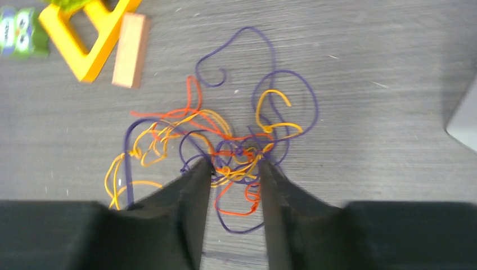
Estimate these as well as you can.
Operator: Which side, left or right, should the arm veer to deliberately nudge the owl block at (23, 36)?
1) right
2) left
Robot: 2
Operator: If a text caption were centered exactly between the owl block at (23, 36) and the small wooden block at (136, 23), on which side of the caption would the small wooden block at (136, 23) be: right or left?
1) left
2) right
Robot: 2
Operator: Would turning the camera left reduce the error in centring the small wooden block at (136, 23)?
1) no
2) yes
Robot: 2
